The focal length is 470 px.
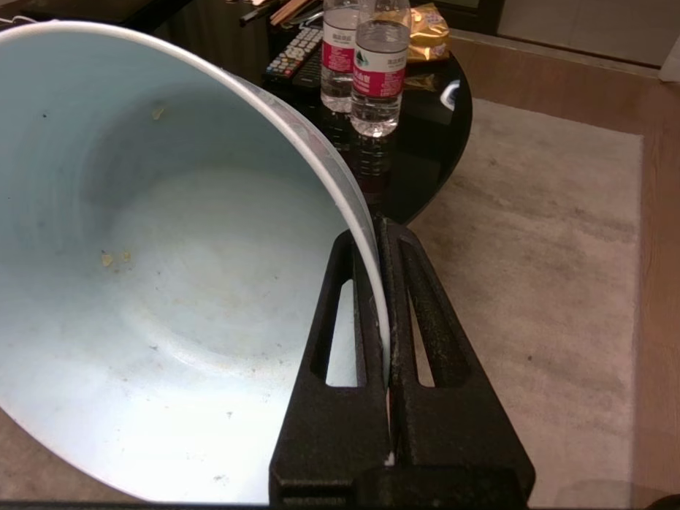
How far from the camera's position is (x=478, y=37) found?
1854 millimetres

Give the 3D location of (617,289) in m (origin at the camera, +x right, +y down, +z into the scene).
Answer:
(0.602, 0.076, 1.019)

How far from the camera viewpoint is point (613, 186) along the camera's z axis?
124.9 centimetres

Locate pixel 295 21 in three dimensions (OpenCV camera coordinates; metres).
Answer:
(-0.085, -0.437, 0.879)

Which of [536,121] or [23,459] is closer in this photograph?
[23,459]

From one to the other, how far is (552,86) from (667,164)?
1.536 feet

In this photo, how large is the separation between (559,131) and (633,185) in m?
0.28

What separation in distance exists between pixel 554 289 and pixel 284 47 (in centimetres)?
73.7

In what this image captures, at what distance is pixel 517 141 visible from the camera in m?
1.38

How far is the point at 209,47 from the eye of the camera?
811mm

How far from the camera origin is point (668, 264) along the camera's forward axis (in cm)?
107.5

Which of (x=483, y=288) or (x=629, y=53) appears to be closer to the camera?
(x=483, y=288)

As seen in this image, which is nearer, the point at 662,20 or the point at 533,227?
the point at 533,227

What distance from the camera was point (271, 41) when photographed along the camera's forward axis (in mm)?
834

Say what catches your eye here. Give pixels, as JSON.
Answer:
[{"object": "dish", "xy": [123, 248]}]

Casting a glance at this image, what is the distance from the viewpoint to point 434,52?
2.519 ft

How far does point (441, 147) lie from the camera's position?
2.083 ft
